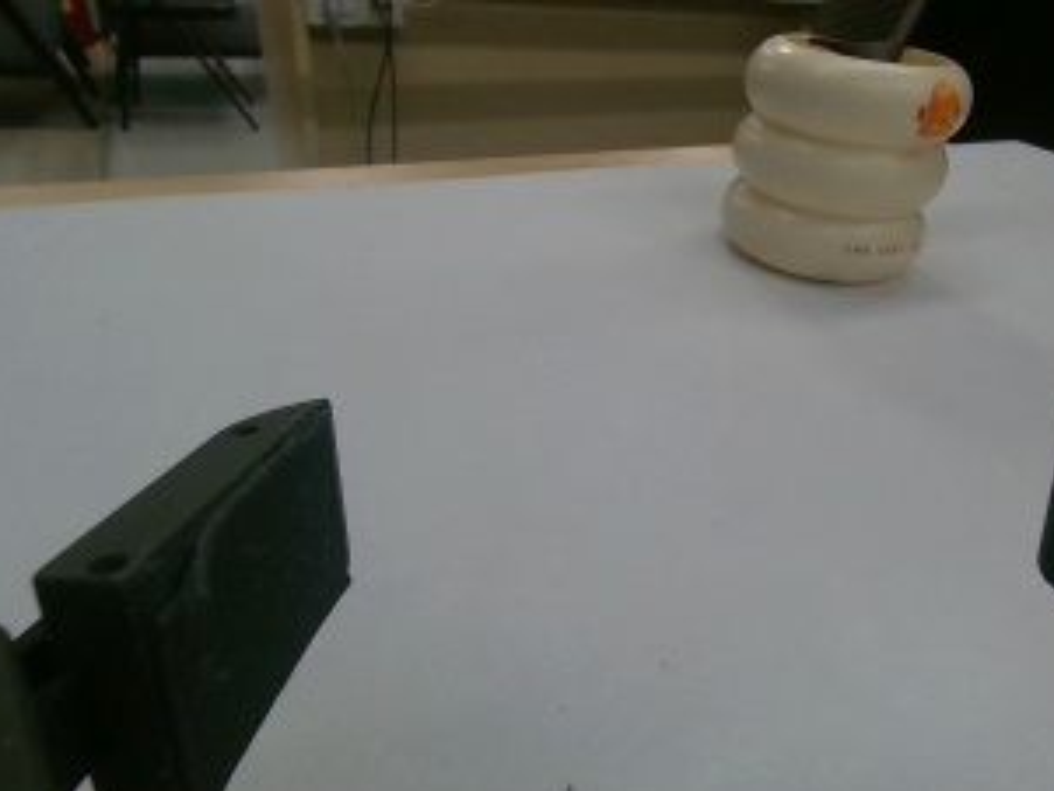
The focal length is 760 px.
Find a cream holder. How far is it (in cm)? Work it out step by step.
Location: (852, 120)
Edges: (822, 277), (864, 60)
Apparent size = sqrt((864 - 822)**2 + (277 - 60)**2) = 221 px
Real size ~ 9.3 cm
Depth = focal length * real size / apparent size = 760 * 9.3 / 221 = 32.0 cm
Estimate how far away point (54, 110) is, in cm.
285.0
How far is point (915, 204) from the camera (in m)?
0.349
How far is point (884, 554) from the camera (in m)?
0.213
